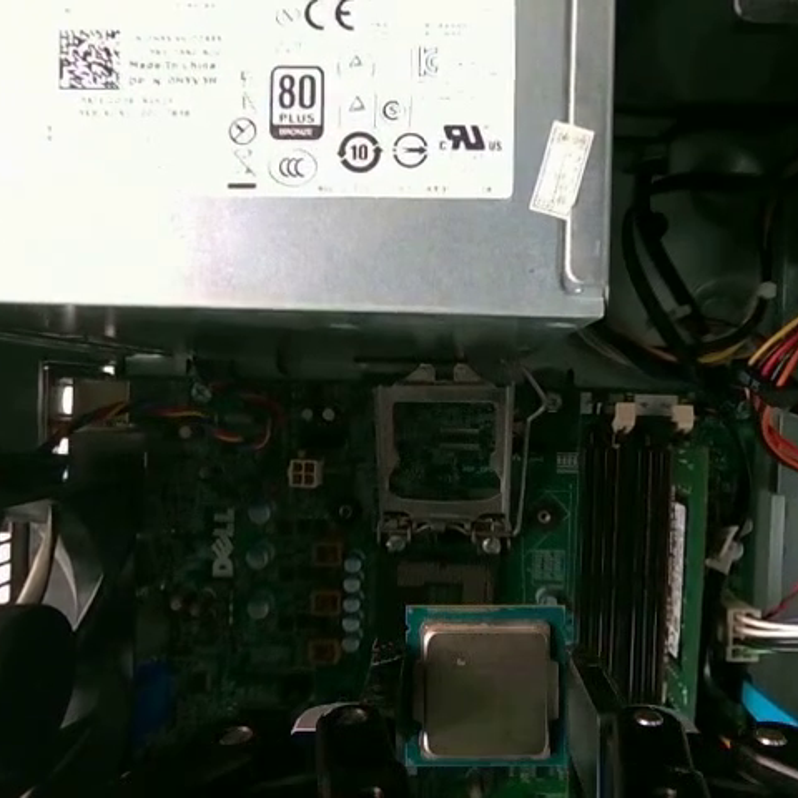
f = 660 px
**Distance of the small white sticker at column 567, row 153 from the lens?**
approx. 107 millimeters

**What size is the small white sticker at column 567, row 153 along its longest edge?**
approx. 15 millimeters

